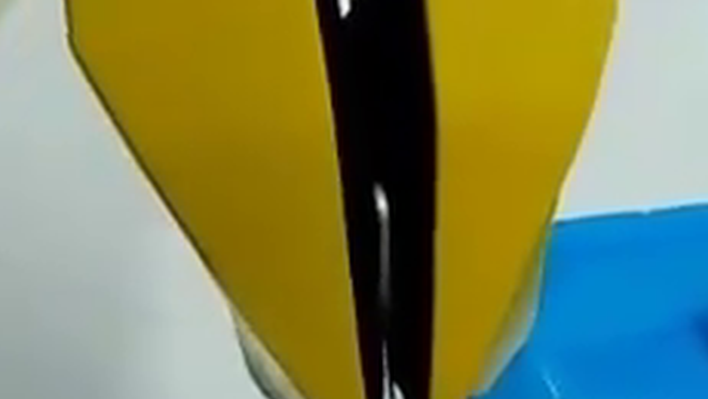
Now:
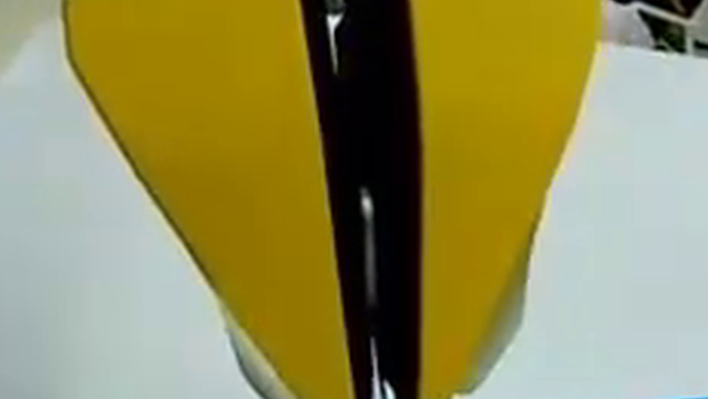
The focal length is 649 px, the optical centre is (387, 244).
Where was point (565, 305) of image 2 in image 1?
[592, 158]
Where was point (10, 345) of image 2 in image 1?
[15, 224]
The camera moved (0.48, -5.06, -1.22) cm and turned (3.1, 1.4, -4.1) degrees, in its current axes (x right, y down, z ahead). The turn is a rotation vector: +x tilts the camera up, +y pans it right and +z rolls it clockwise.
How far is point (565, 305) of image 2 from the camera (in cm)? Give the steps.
In image 1: (592, 158)
Lens distortion: too large to triangulate
Estimated depth: about 32.7 cm
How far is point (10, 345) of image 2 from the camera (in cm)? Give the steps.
In image 1: (15, 224)
Lens distortion: too large to triangulate
Estimated depth: about 24.6 cm
